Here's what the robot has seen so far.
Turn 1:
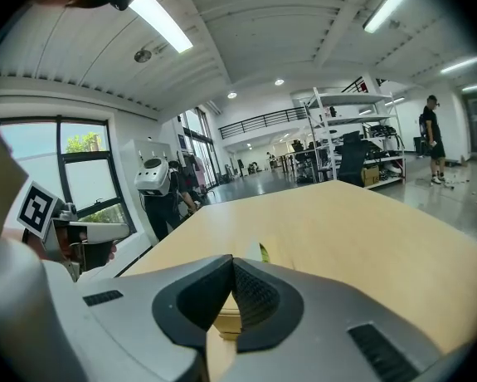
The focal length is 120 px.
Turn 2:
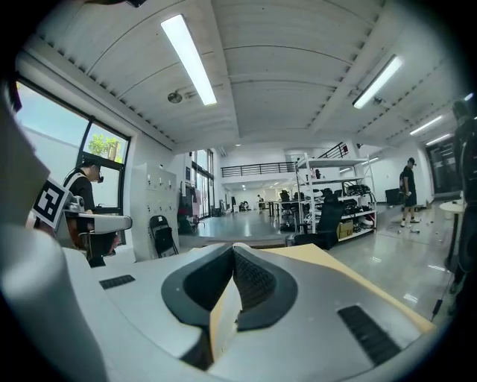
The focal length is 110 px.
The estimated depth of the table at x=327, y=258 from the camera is 0.51 meters.
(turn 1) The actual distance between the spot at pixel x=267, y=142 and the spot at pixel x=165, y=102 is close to 3.59 meters.
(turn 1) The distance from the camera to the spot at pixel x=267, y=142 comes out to 4.58 meters.
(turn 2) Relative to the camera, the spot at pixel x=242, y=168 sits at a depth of 4.63 meters.
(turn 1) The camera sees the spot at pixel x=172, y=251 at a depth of 0.40 meters.
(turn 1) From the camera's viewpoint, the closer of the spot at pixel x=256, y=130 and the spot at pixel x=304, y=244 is the spot at pixel x=304, y=244.
